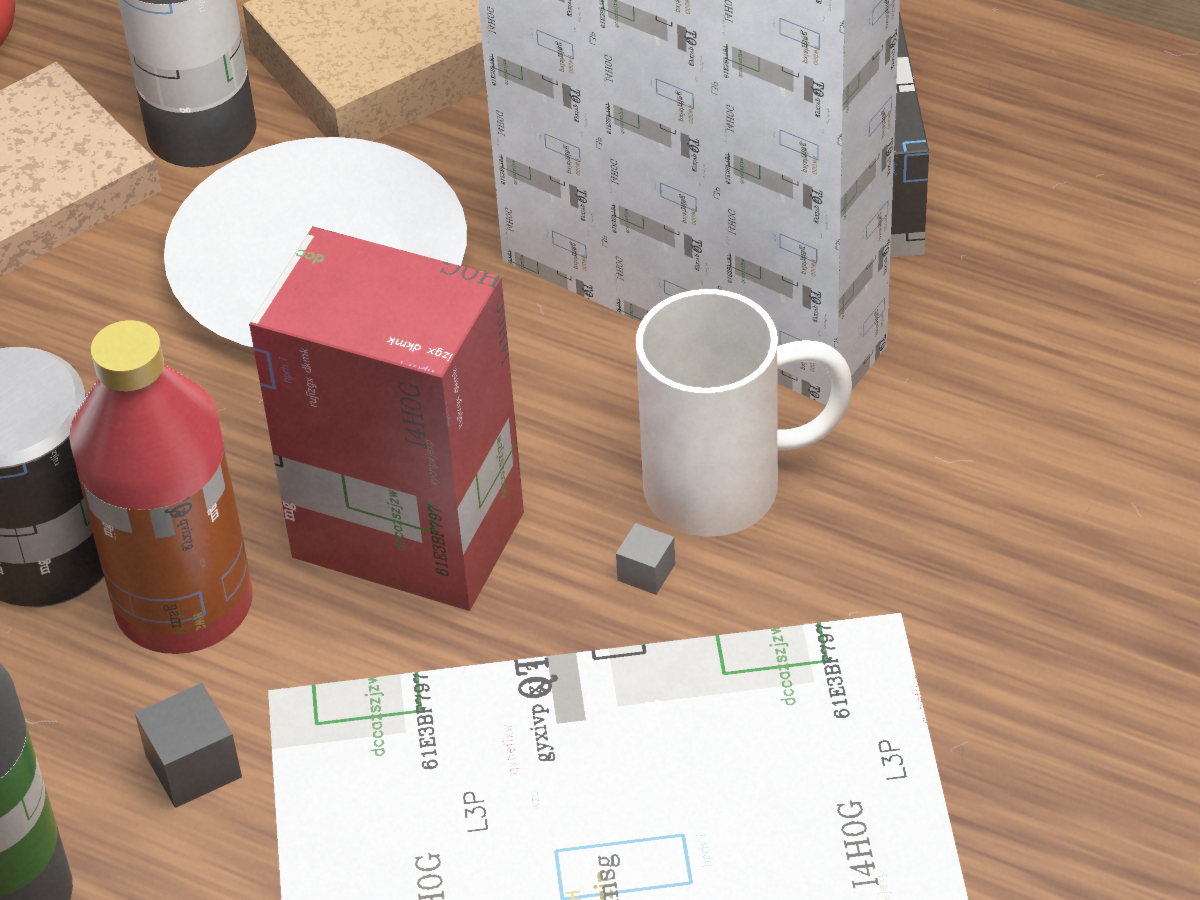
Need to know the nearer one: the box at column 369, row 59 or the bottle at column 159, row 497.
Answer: bottle
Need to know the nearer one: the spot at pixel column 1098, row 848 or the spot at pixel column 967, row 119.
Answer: spot at pixel column 1098, row 848
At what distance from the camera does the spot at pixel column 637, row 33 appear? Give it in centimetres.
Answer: 146
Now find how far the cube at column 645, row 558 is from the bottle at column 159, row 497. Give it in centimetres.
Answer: 23
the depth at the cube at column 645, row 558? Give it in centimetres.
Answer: 149
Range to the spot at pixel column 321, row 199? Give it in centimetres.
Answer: 168
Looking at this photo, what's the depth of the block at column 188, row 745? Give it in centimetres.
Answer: 141
